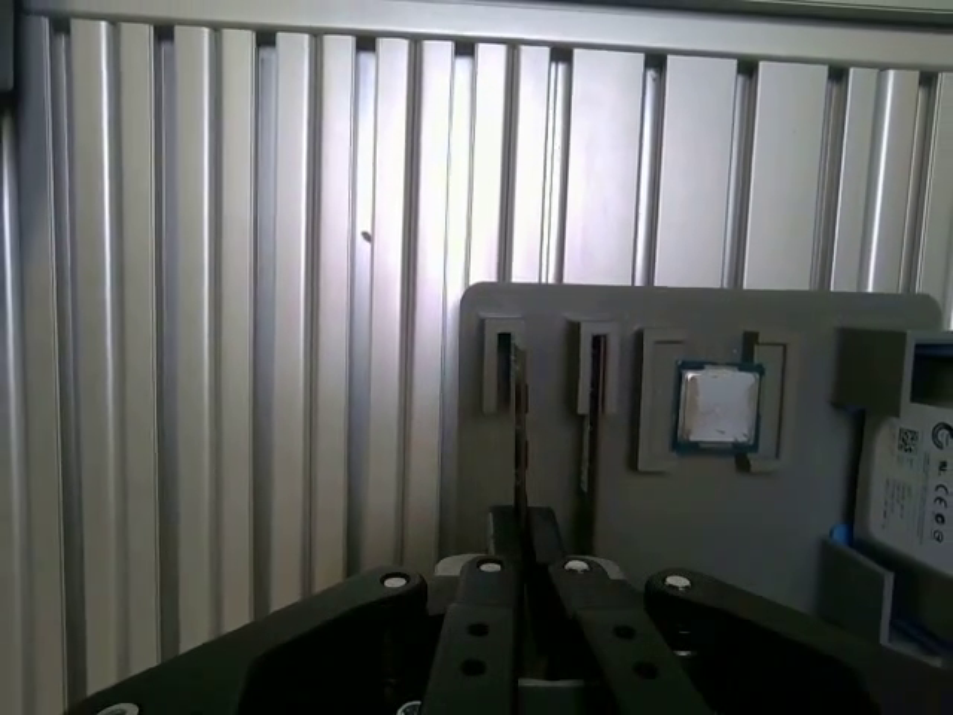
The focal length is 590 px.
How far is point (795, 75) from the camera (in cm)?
24.3
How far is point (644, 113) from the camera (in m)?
0.243
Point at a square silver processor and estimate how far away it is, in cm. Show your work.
Location: (719, 393)
Edges: (716, 445), (721, 365)
Apparent size = √((721 - 716)² + (445 - 365)²) = 80 px
Real size ≈ 3.2 cm
Distance = focal length · real size / apparent size = 590 · 3.2 / 80 = 23.6 cm
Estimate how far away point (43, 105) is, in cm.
23.2
